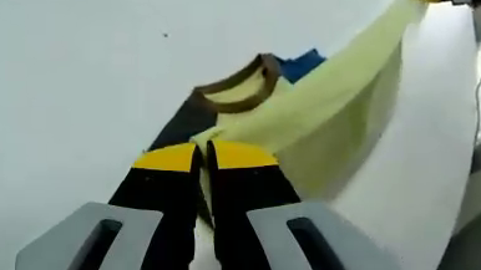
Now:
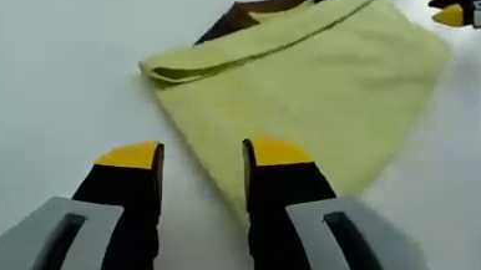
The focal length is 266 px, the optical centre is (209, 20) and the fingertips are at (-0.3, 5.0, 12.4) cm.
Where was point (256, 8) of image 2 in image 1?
[212, 88]
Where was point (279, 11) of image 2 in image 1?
[232, 87]
